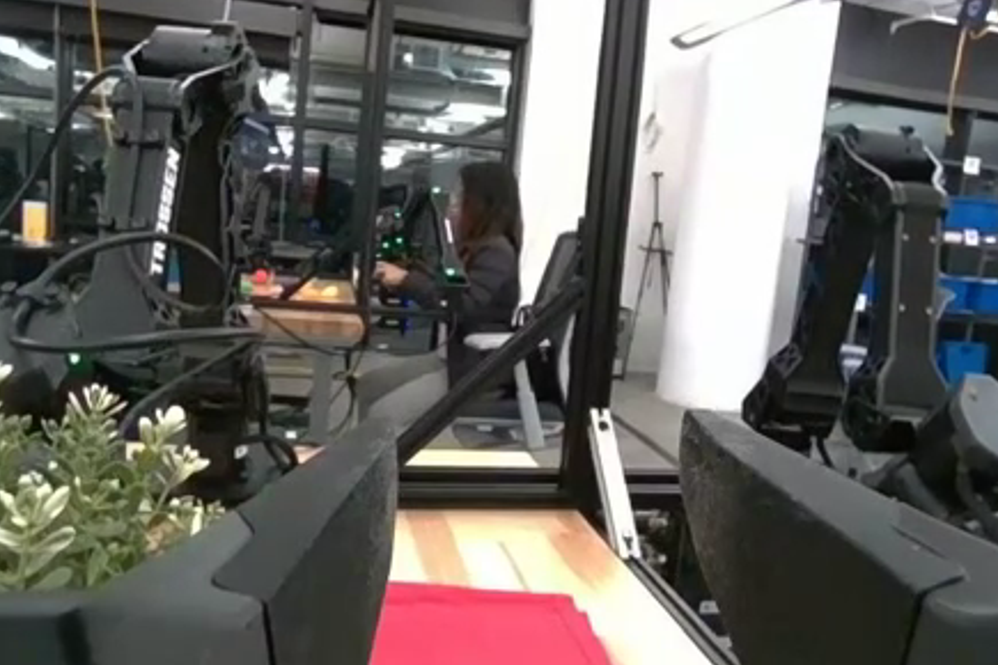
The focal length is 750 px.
Only counting the approach direction, the plant is forward of the fingertip plane by 4.0 centimeters.
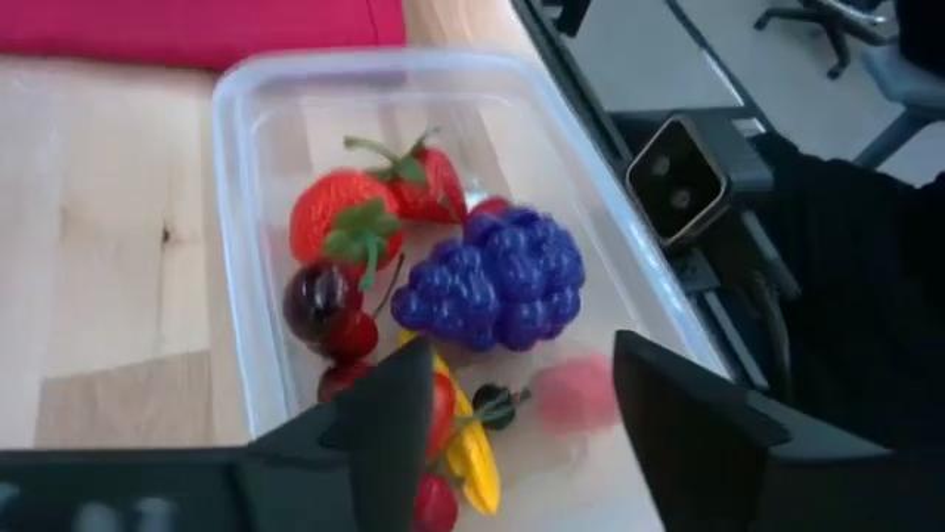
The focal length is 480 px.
Only counting the approach direction, the red cherry located at (x=434, y=503) is forward of the fingertip plane by 0.5 centimeters.
